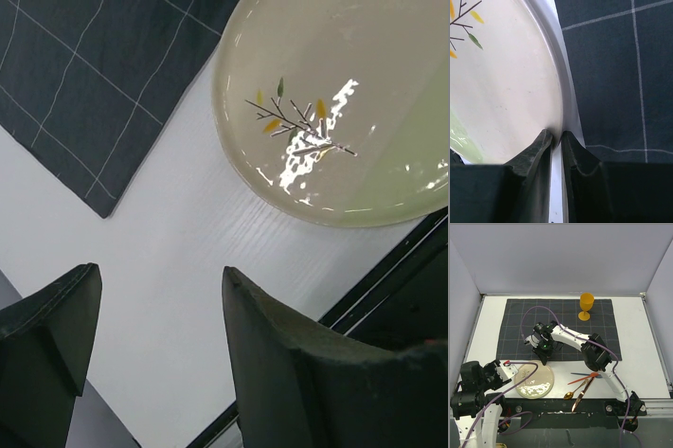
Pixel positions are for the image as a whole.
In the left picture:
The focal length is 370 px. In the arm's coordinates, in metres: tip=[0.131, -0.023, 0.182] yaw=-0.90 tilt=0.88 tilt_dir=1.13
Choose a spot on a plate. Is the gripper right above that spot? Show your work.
Plate: at (356, 124)
Spot straight below the gripper: (270, 226)
Offset right in the image: about 0.060 m
Offset up in the image: about 0.077 m
Image right, in the arm's axes = (cos(yaw), sin(yaw)) = (cos(-0.90), sin(-0.90)) = (0.622, -0.783)
Image up, in the arm's axes = (-sin(yaw), cos(yaw)) = (0.783, 0.622)
Move = offset right * image right + offset up * image up = 0.060 * (0.622, -0.783) + 0.077 * (0.783, 0.622) = (0.098, 0.001) m
Goal = tip + move = (0.131, -0.023) + (0.098, 0.001) = (0.229, -0.022) m
Length of the move = sqrt(0.098^2 + 0.001^2) = 0.098 m
Lined up (within 0.02 m)? 0.098 >= 0.02, so no
